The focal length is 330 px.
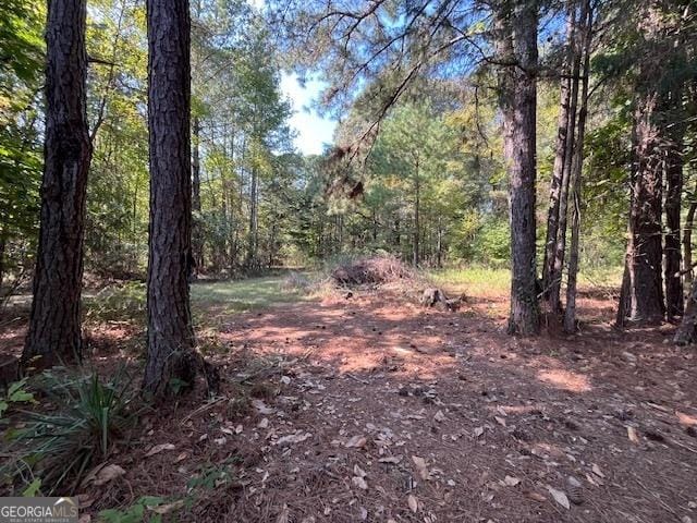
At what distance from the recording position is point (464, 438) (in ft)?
6.61

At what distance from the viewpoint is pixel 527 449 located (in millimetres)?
1911

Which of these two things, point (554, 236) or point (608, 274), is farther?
point (608, 274)

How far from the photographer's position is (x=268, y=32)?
4.82 metres

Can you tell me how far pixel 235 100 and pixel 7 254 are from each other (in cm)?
1100

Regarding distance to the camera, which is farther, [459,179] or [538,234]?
[459,179]

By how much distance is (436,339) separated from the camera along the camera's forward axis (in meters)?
4.04

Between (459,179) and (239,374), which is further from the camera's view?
(459,179)

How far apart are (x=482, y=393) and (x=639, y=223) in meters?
3.53

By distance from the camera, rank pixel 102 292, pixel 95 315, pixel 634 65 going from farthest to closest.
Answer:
pixel 102 292, pixel 95 315, pixel 634 65

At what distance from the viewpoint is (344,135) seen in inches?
229

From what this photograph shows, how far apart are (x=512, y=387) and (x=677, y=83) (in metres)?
3.40

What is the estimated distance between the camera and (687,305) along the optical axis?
3570 millimetres

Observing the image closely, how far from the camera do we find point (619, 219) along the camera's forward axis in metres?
5.78

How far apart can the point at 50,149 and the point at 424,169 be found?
12890mm

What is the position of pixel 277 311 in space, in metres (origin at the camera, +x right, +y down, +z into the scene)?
(-1.25, 0.87, 5.73)

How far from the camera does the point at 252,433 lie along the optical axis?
1924 mm

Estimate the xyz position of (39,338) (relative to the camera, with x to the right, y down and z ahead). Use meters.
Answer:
(-2.50, 0.62, 2.65)

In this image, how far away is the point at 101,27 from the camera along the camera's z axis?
6570 millimetres

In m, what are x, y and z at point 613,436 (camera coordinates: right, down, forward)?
(1.68, 1.11, 2.07)

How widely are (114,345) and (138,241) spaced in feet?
19.9

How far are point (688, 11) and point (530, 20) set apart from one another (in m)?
1.79

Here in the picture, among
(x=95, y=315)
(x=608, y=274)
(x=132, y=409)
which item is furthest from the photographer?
(x=608, y=274)
